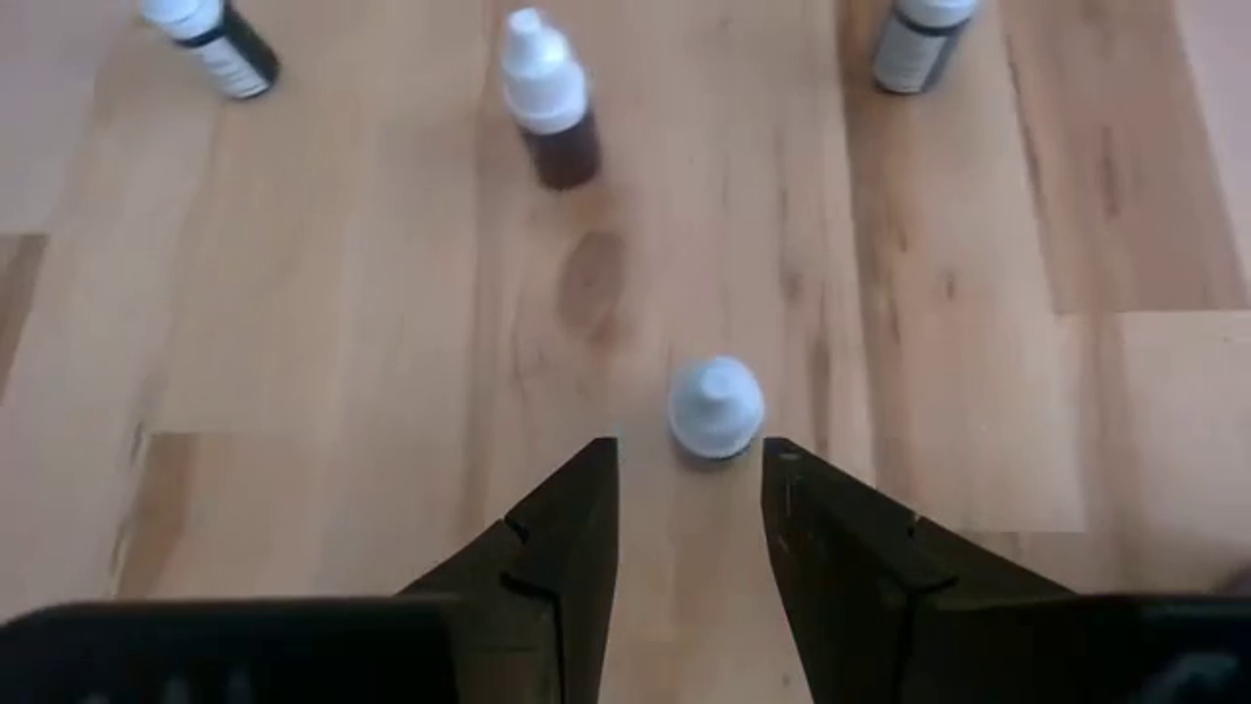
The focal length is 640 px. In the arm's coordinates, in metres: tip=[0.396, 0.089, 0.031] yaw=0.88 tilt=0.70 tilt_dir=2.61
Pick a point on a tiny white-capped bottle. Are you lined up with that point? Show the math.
Tiny white-capped bottle: pixel (714, 407)
Where the gripper would land if it went straight down: (703, 487)
Error right in the picture ≈ 0.003 m
Error up in the picture ≈ 0.007 m
Picture right, in the arm's axes = (cos(yaw), sin(yaw)) = (cos(0.88), sin(0.88)) = (0.637, 0.771)
Picture up, in the arm's axes = (-sin(yaw), cos(yaw)) = (-0.771, 0.637)
Move = error right × picture right + error up × picture up = 0.003 × (0.637, 0.771) + 0.007 × (-0.771, 0.637) = (-0.003, 0.007) m
Target = tip + move = (0.396, 0.089) + (-0.003, 0.007) = (0.393, 0.096) m
Length of the move = √((-0.003)² + 0.007²) = 0.008 m
Lined up (within 0.02 m)? 0.008 < 0.02, so yes
